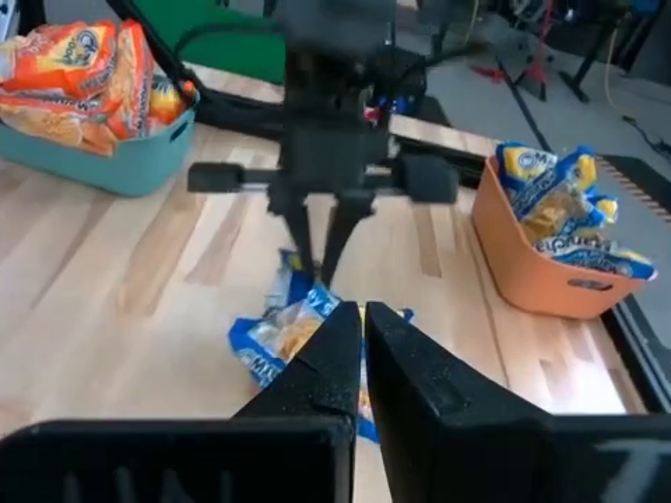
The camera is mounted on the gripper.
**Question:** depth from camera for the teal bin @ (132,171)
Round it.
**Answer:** 44 cm

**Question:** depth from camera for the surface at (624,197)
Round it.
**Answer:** 285 cm

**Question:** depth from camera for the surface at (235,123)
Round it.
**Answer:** 61 cm

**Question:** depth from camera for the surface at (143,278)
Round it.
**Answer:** 39 cm

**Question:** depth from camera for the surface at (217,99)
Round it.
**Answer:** 62 cm

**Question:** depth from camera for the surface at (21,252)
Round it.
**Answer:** 38 cm

